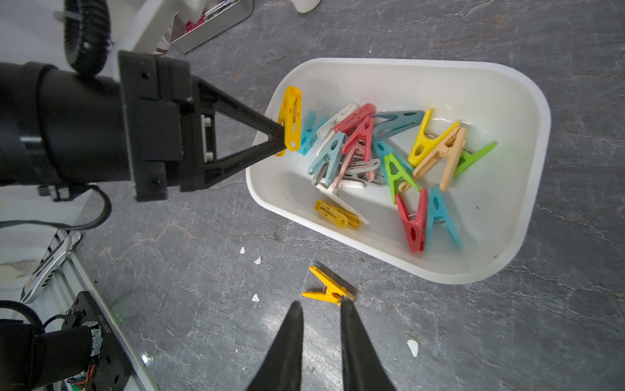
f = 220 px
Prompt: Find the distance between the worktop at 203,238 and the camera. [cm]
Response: 33.6

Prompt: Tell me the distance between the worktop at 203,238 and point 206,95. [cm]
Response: 26.2

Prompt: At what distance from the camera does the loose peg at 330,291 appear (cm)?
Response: 22.8

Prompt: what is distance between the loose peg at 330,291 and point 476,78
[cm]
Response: 22.1

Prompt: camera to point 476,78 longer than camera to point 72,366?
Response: No.

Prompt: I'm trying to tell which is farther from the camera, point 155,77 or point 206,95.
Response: point 206,95

